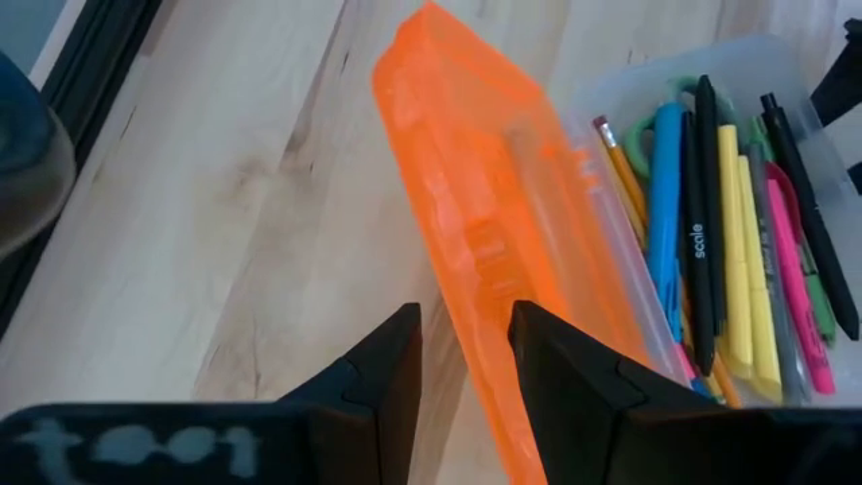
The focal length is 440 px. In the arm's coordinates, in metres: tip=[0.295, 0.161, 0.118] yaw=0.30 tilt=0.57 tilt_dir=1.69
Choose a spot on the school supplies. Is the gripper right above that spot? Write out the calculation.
School supplies: pixel (713, 231)
Spot straight below the gripper: (427, 331)
Offset right in the image ≈ 0.143 m
Offset up in the image ≈ 0.050 m
Image right, in the arm's axes = (cos(yaw), sin(yaw)) = (cos(0.30), sin(0.30)) = (0.955, 0.296)
Image up, in the arm's axes = (-sin(yaw), cos(yaw)) = (-0.296, 0.955)
Move = offset right × image right + offset up × image up = 0.143 × (0.955, 0.296) + 0.050 × (-0.296, 0.955) = (0.122, 0.090) m
New position = tip + move = (0.295, 0.161) + (0.122, 0.090) = (0.417, 0.251) m
Length of the move = √(0.122² + 0.090²) = 0.152 m
Lined up (within 0.02 m)? 0.152 ≥ 0.02, so no
